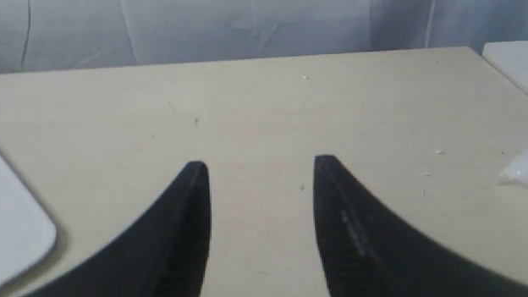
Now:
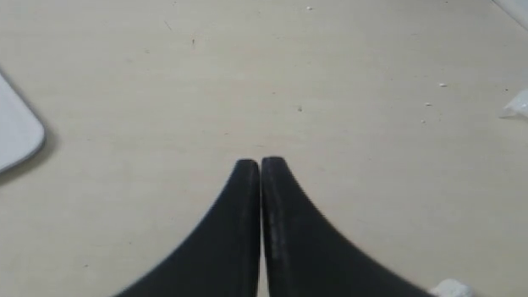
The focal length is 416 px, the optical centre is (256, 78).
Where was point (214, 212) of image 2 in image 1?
on the gripper
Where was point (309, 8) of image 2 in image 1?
[305, 77]
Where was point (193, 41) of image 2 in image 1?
[196, 120]
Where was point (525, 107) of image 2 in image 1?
[522, 173]
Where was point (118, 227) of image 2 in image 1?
out of view
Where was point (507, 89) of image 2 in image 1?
[503, 153]
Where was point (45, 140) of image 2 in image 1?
[57, 239]
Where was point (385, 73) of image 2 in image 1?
[383, 143]
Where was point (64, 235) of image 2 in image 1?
out of view
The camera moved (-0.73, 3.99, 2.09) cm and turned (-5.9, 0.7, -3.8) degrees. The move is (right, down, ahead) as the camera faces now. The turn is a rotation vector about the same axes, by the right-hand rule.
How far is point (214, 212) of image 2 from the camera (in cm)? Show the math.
In image 1: it moves with the camera, so can't triangulate
Depth by eye ≈ 8.7 cm
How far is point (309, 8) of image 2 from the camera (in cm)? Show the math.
In image 1: (305, 77)
Lens distortion: small
With the camera's turn undone = (305, 77) rotated by (5.9, -0.7, 3.8) degrees = (301, 37)
Shift in y = 37 - 8 = 29 px
Pixels from centre = 37 - 78 = -41 px
Depth = (focal length · move down - pixels from centre · move ahead) / shift = (416 · 3.99 - (-41) · 2.09) / 29 = (1659.84 - (-85.69)) / 29 = 1745.53 / 29 = 60.2 cm
